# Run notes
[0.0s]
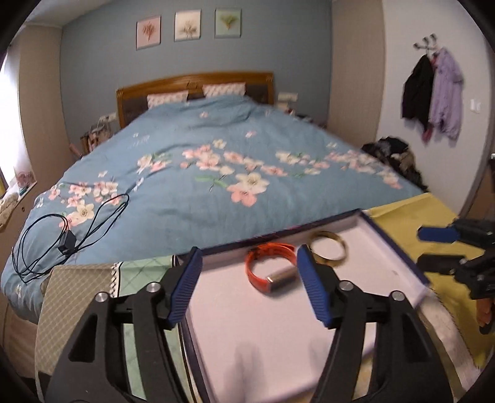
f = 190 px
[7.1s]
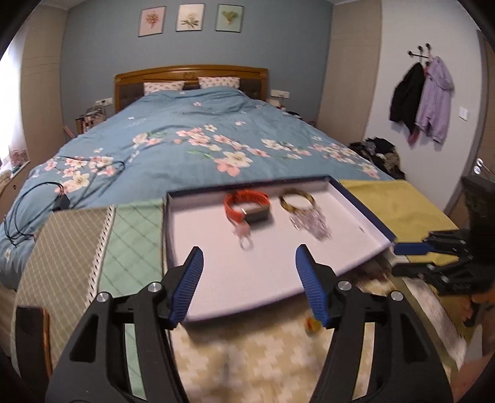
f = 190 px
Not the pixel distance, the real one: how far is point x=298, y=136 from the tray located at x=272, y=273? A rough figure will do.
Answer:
Roughly 95 centimetres in a straight line.
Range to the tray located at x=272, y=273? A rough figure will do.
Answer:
The depth is 20 centimetres.
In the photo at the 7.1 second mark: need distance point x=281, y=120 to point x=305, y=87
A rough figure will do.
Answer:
Close to 145 centimetres.
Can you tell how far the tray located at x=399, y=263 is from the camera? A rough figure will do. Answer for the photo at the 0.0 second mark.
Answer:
21 centimetres or so.
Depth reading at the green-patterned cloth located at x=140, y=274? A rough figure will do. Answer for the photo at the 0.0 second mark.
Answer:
Maybe 21 centimetres.
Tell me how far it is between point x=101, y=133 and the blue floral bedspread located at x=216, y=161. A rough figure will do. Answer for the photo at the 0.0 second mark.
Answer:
About 206 centimetres apart.
